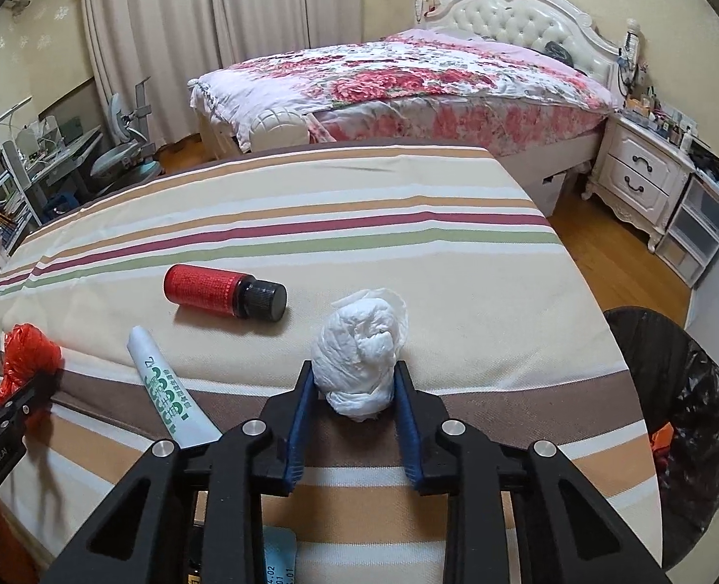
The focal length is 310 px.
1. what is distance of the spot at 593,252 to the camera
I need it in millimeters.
Around 1058 mm.
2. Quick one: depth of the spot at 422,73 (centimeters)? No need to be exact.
Around 56 cm.
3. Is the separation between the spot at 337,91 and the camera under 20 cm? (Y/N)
N.
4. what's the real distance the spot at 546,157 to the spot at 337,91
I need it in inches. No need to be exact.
Around 34 in.
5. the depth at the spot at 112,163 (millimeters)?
Around 1385 mm.
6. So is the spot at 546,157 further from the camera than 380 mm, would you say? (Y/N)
Y.
